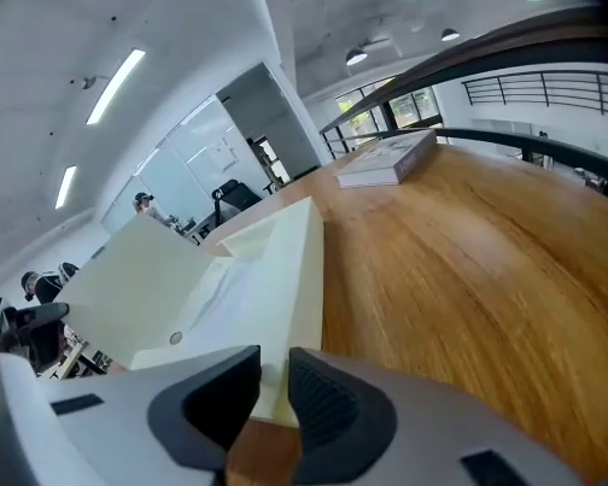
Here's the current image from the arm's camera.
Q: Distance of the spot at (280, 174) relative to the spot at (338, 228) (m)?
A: I'd say 5.81 metres.
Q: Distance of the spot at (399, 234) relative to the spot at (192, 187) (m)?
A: I'd say 3.51 metres.
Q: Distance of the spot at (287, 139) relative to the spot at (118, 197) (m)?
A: I'd say 4.77 metres.
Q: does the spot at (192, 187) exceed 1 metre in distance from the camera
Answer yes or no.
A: yes
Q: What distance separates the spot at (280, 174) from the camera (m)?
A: 5.64 metres from the camera.
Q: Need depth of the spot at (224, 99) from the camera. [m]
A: I'd estimate 3.46 metres.
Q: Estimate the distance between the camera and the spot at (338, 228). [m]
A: Looks like 0.31 metres.
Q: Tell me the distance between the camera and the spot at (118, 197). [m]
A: About 2.73 metres.
